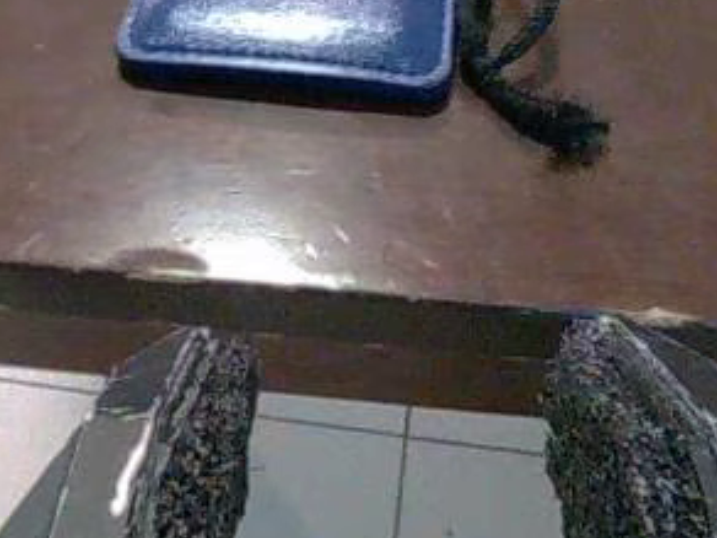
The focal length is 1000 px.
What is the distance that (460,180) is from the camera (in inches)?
7.73

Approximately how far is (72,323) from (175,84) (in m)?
0.05

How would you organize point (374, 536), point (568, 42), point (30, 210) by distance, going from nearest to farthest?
point (30, 210) → point (568, 42) → point (374, 536)

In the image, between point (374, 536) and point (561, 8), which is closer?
point (561, 8)

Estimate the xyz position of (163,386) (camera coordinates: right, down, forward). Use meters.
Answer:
(-0.017, 0.011, 0.088)

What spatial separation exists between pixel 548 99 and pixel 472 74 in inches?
0.67

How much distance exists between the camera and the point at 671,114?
0.21 m

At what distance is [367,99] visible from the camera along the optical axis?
206 mm

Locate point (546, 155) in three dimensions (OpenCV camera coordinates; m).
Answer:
(0.038, -0.023, 0.201)

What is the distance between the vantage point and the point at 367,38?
0.677ft

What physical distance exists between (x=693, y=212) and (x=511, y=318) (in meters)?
0.04

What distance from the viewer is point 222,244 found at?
0.19 meters

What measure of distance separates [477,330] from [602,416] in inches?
3.67

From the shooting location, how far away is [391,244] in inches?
7.37

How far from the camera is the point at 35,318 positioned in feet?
0.64

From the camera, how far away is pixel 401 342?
0.19 meters

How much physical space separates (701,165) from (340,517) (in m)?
0.72

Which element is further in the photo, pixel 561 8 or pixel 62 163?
pixel 561 8

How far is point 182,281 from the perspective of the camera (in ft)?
0.59

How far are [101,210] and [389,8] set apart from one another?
0.07 meters

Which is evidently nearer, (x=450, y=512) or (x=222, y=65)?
(x=222, y=65)

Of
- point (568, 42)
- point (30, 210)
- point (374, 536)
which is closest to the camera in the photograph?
point (30, 210)

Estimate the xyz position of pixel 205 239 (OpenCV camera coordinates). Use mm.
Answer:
(-29, -5, 186)
